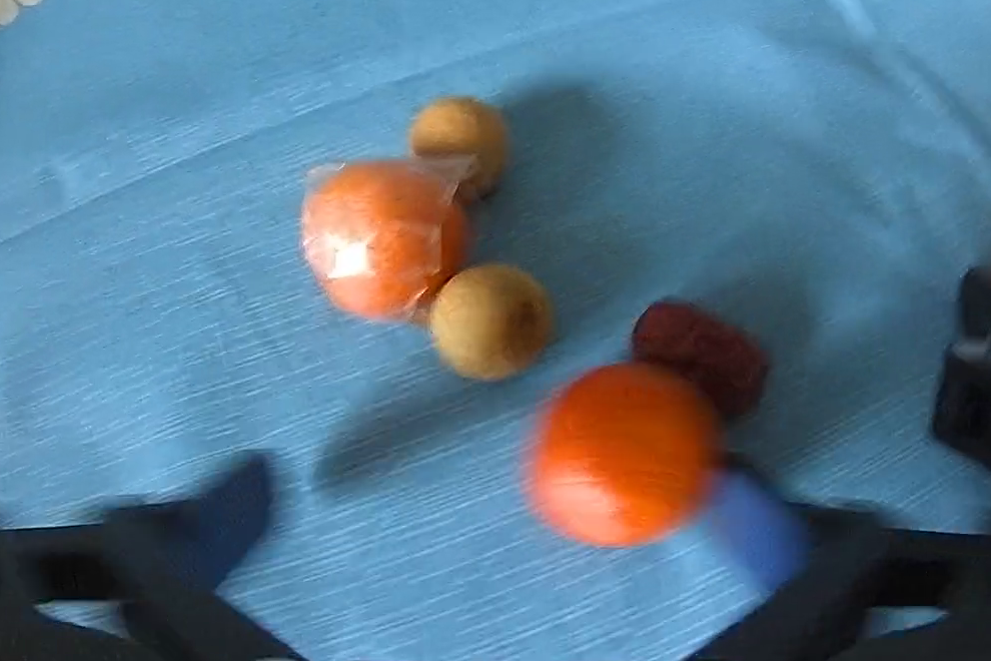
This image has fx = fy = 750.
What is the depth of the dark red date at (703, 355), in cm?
17.1
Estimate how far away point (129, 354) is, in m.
0.177
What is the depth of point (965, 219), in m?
0.184
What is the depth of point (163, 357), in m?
0.176
